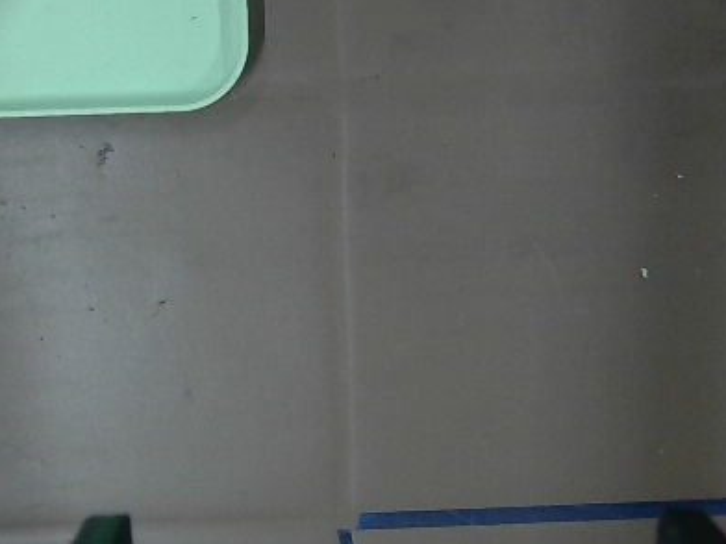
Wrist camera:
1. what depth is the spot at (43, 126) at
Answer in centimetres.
42.5 centimetres
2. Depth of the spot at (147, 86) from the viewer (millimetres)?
423 millimetres
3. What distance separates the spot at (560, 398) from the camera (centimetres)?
48.1 centimetres
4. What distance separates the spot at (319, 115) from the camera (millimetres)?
433 millimetres
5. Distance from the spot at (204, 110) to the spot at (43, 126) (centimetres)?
8.2 centimetres
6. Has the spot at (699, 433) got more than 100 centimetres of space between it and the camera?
no
